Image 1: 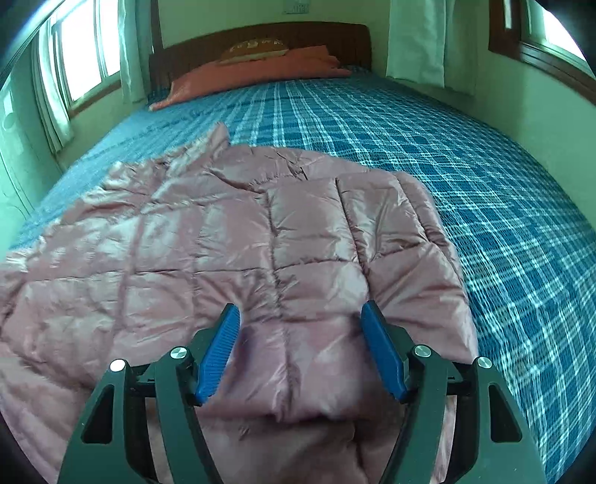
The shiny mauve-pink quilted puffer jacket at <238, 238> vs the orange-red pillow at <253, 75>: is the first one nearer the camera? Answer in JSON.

{"estimate": true}

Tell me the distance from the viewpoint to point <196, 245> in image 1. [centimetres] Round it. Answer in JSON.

{"estimate_cm": 15}

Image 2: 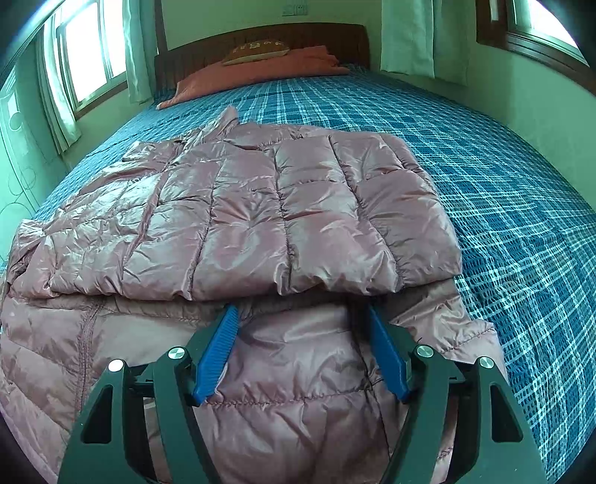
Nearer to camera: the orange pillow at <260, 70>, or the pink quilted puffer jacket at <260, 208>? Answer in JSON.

{"estimate": "pink quilted puffer jacket"}

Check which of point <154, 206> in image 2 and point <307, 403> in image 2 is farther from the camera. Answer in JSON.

{"estimate": "point <154, 206> in image 2"}

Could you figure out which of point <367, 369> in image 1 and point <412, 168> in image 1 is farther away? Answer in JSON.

{"estimate": "point <412, 168> in image 1"}

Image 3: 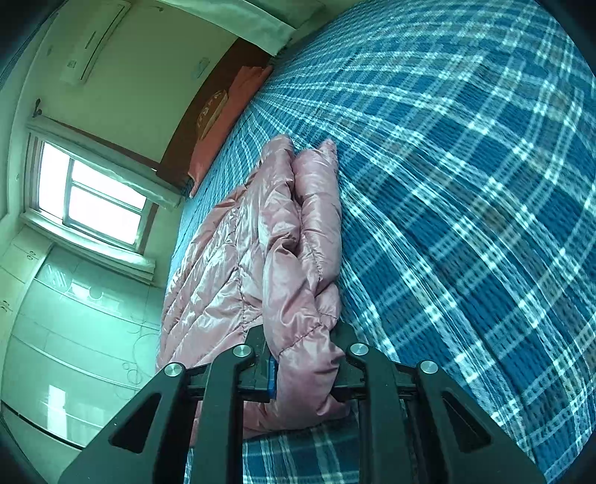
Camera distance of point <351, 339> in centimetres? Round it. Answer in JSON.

{"estimate_cm": 9}

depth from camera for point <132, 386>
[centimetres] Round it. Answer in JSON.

{"estimate_cm": 130}

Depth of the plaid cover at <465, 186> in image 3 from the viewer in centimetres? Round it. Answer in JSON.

{"estimate_cm": 9}

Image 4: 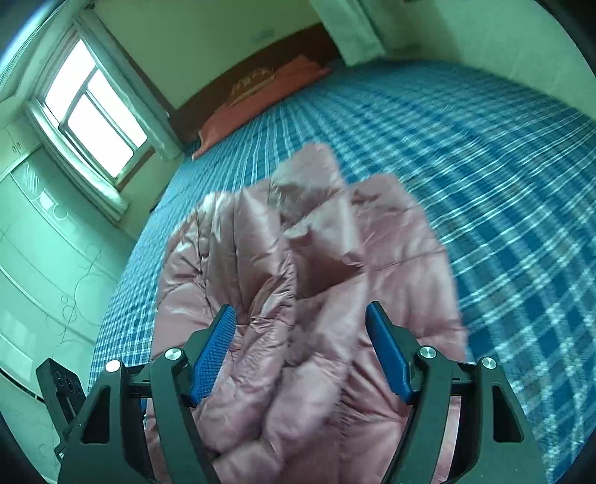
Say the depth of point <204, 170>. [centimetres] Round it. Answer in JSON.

{"estimate_cm": 86}

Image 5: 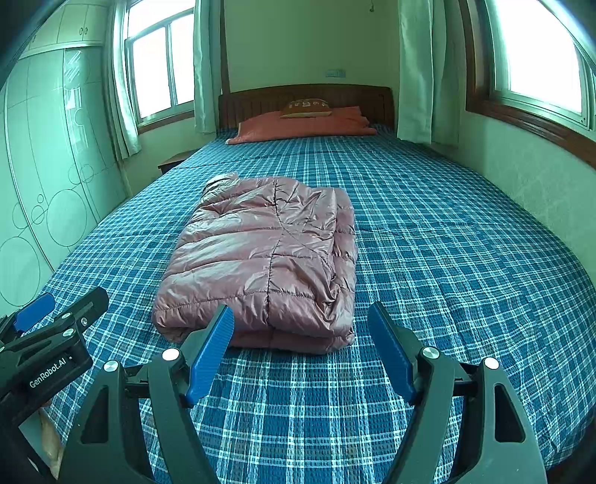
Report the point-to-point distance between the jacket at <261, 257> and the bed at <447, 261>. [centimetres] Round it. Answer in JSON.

{"estimate_cm": 33}

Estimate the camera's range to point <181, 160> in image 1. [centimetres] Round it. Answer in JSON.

{"estimate_cm": 26}

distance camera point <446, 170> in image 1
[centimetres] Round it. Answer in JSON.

{"estimate_cm": 25}

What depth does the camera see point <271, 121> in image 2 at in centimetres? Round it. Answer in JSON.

{"estimate_cm": 34}

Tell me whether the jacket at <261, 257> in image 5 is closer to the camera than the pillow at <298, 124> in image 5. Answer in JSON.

{"estimate": true}

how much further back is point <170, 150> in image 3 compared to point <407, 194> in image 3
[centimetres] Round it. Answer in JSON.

{"estimate_cm": 141}

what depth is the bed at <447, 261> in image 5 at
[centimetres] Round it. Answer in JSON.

{"estimate_cm": 36}

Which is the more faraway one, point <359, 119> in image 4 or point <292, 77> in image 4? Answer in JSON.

{"estimate": "point <292, 77> in image 4"}

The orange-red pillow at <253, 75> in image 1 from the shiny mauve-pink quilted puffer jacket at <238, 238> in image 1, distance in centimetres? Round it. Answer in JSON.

{"estimate_cm": 104}

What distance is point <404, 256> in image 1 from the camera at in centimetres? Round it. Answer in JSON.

{"estimate_cm": 13}

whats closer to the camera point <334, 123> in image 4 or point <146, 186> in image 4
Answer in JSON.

{"estimate": "point <334, 123> in image 4"}

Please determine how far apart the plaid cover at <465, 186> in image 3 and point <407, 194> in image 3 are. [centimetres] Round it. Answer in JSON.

{"estimate_cm": 4}

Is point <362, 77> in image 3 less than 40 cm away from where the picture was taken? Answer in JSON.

{"estimate": true}

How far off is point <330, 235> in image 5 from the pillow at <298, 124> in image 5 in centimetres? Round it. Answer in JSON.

{"estimate_cm": 135}

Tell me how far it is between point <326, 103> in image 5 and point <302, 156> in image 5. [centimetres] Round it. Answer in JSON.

{"estimate_cm": 95}

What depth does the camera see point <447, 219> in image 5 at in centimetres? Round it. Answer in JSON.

{"estimate_cm": 48}

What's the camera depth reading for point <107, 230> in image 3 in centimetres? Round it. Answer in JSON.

{"estimate_cm": 186}

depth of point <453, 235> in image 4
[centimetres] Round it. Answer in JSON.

{"estimate_cm": 19}

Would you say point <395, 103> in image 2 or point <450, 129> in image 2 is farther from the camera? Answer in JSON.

{"estimate": "point <395, 103> in image 2"}

